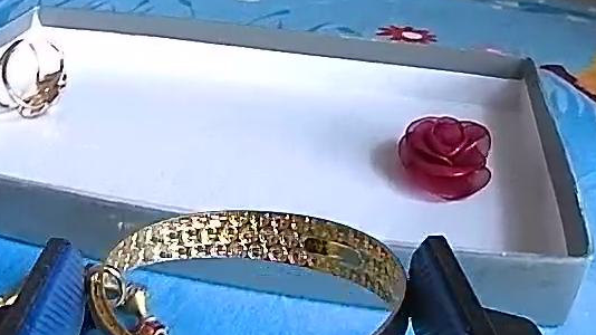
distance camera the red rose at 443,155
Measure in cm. around 28.5 cm
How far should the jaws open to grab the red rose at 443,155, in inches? around 1.5 in
